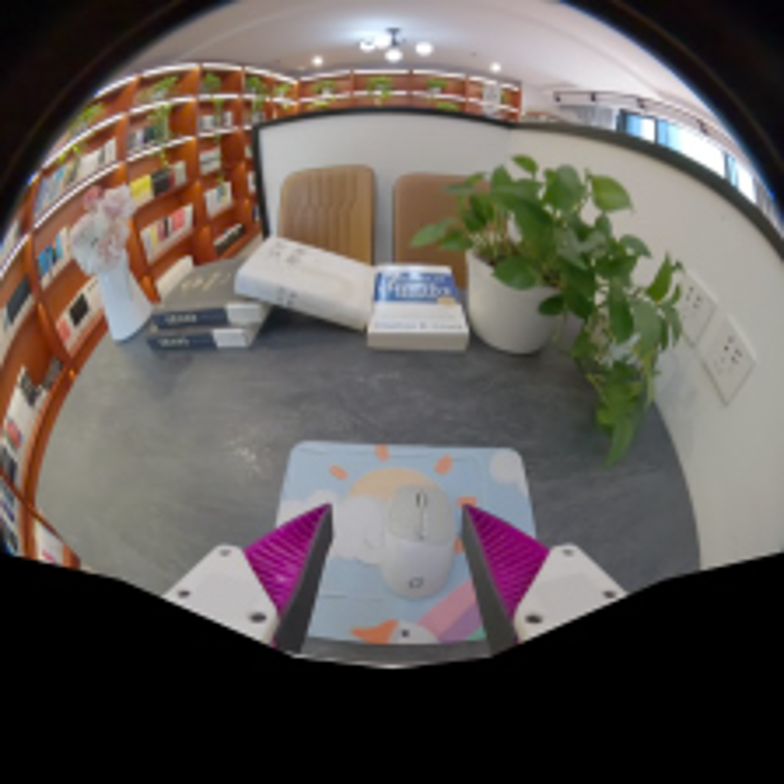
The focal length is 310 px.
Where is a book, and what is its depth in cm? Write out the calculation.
Location: (414, 306)
Endpoints: (376, 308), (460, 308)
Apparent size = 460 − 376 = 84 px
Physical size ≈ 12.8 cm
Depth = focal length × physical size ÷ apparent size = 310 × 12.8 ÷ 84 = 47.2 cm
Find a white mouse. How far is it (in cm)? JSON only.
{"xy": [421, 533], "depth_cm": 23.8}
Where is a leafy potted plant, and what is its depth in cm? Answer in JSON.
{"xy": [533, 236], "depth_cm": 22.9}
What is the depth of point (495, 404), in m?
0.37
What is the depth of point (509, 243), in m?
0.35
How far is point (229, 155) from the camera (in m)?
1.91
